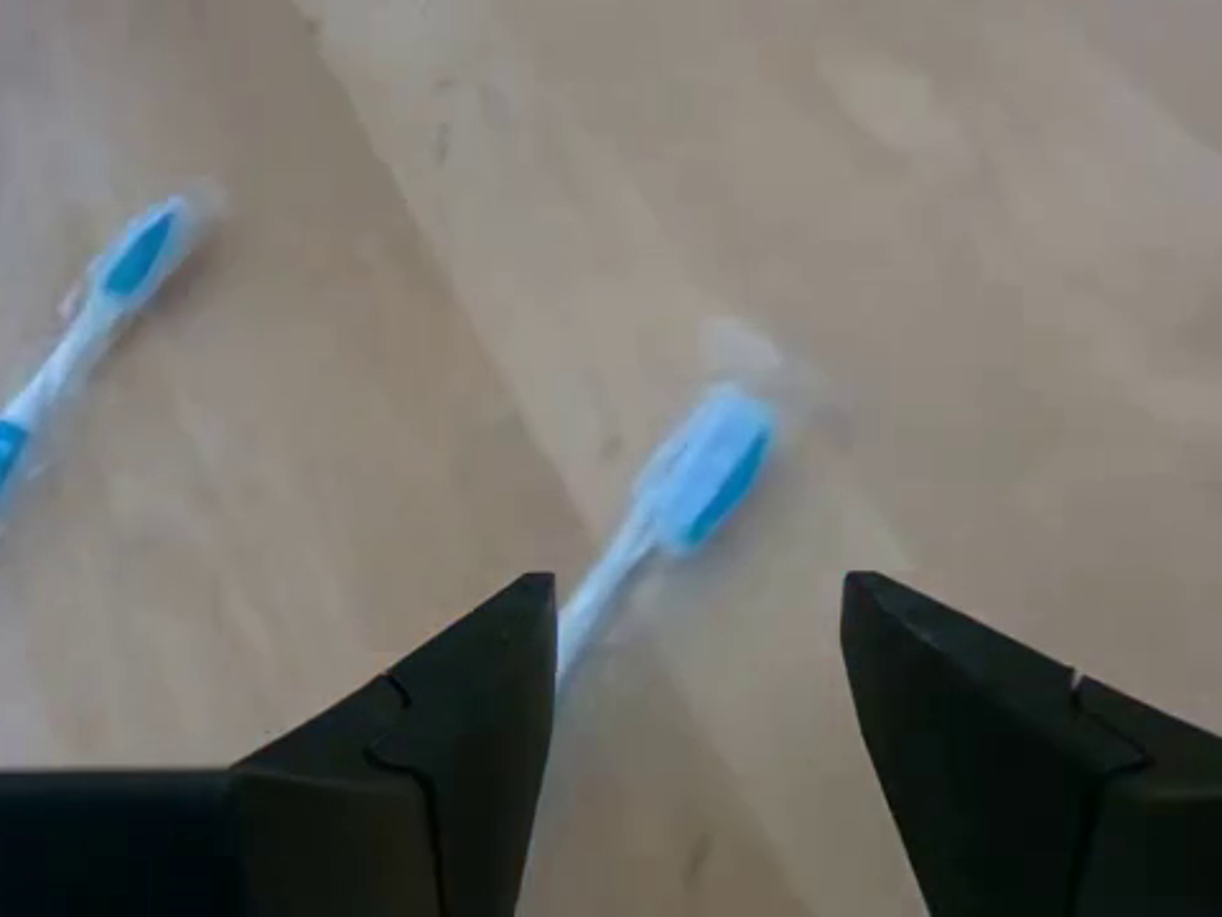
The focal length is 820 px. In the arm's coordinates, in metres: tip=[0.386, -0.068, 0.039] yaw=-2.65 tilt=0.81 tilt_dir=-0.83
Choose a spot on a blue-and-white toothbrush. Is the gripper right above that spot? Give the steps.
Blue-and-white toothbrush: pixel (698, 480)
Spot straight below the gripper: (737, 658)
Error right in the picture ~ -0.004 m
Error up in the picture ~ 0.028 m
Picture right, in the arm's axes = (cos(yaw), sin(yaw)) = (cos(-2.65), sin(-2.65)) = (-0.882, -0.472)
Picture up, in the arm's axes = (-sin(yaw), cos(yaw)) = (0.472, -0.882)
Move = error right * picture right + error up * picture up = -0.004 * (-0.882, -0.472) + 0.028 * (0.472, -0.882) = (0.017, -0.023) m
Goal = tip + move = (0.386, -0.068) + (0.017, -0.023) = (0.403, -0.091) m
Distance to move = sqrt(0.017**2 + (-0.023)**2) = 0.029 m
Lined up (within 0.02 m)? 0.029 >= 0.02, so no
